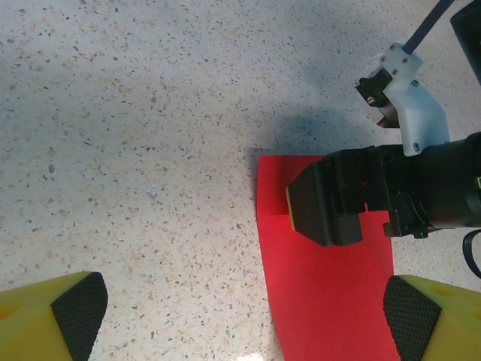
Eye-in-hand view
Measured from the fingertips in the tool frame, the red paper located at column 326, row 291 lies 75 millimeters to the right, 139 millimeters down and 125 millimeters forward.
